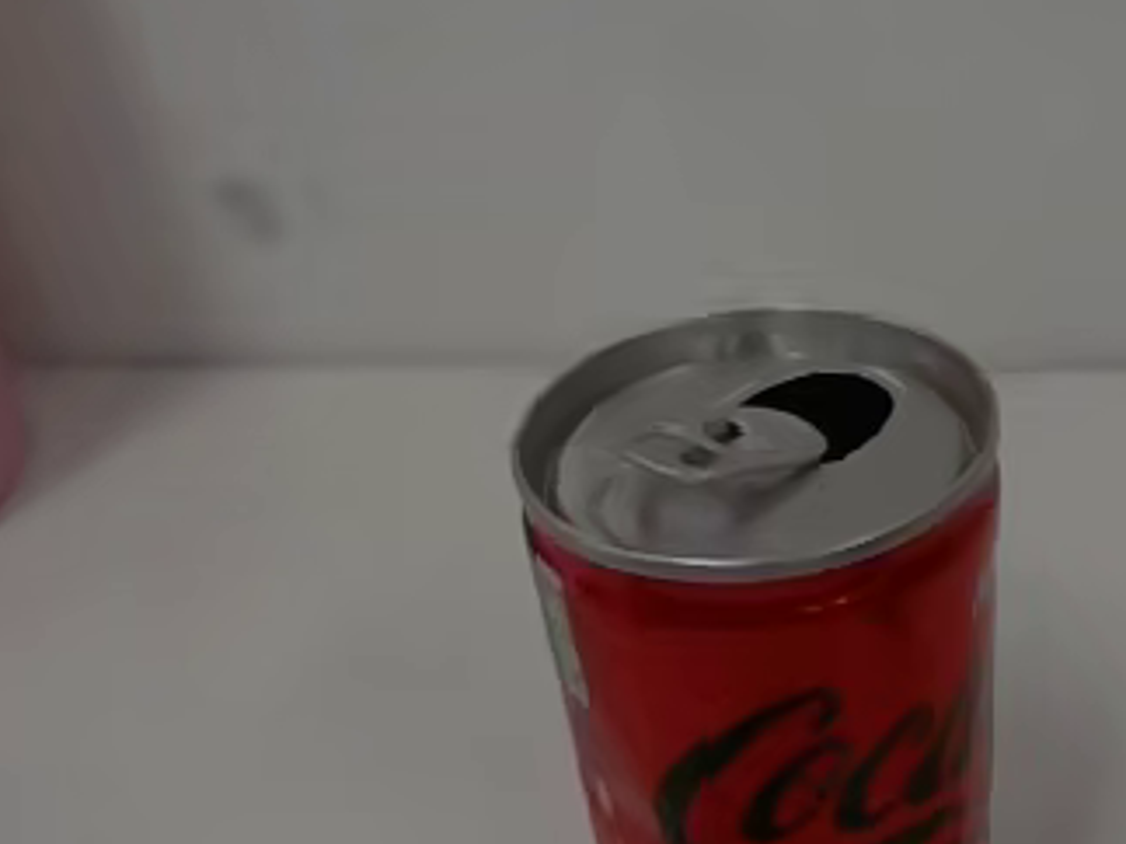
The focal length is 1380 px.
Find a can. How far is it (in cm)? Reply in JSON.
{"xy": [786, 769], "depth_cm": 14.5}
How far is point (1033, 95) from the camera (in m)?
0.328
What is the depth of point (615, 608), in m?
0.139
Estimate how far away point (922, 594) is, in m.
0.139
